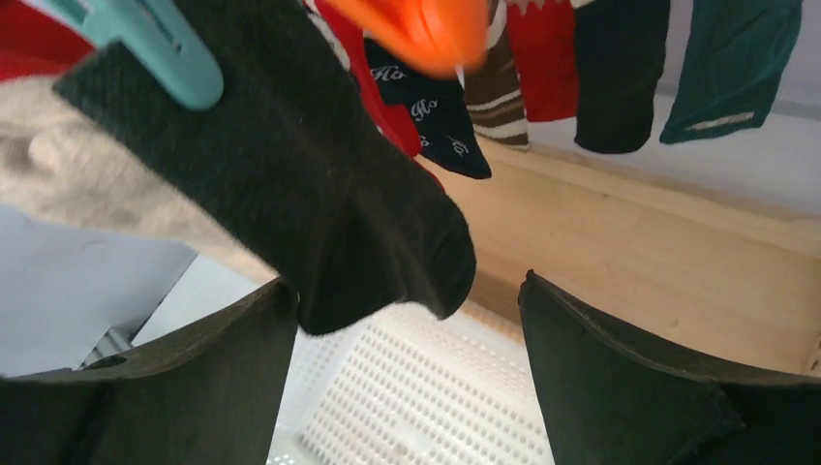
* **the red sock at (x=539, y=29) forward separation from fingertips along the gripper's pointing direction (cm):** 28
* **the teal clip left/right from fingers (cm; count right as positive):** -6
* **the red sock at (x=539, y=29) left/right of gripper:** right
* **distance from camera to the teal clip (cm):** 9
